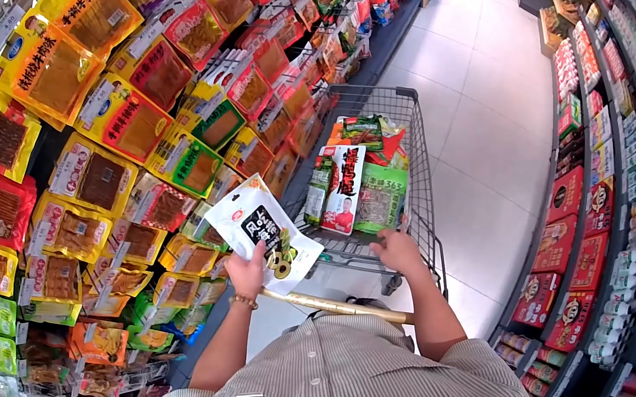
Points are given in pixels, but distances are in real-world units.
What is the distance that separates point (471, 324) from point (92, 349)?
1.919 m

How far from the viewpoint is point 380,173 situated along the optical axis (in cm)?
97.1

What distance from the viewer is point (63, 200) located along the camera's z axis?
17.59 inches

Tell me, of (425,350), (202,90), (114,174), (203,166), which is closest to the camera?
(425,350)

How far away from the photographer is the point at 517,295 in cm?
116.1

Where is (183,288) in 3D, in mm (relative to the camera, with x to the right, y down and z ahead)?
(-617, 424, 1068)

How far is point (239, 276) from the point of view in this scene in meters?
0.513

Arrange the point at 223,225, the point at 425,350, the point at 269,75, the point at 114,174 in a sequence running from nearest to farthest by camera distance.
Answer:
the point at 425,350
the point at 223,225
the point at 114,174
the point at 269,75

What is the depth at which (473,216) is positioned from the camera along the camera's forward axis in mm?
1334

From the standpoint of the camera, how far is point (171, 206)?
2.722 feet

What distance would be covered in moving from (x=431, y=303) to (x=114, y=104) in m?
0.840

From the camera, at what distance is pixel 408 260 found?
1.671ft

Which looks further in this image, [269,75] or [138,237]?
[269,75]

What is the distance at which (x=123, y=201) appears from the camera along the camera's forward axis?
2.133 ft

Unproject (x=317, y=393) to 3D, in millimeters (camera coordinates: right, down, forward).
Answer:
(5, 220, 241)

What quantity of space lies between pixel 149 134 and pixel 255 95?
1.474 feet

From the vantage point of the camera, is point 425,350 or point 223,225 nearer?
point 425,350

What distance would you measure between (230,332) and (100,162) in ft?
1.848

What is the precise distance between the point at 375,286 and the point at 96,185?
137.6cm

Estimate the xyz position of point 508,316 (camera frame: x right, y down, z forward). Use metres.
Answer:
(1.133, 0.669, 1.131)

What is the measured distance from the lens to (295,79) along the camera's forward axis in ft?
3.492

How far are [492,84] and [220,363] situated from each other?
93.29 inches

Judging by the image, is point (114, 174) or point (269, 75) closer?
point (114, 174)
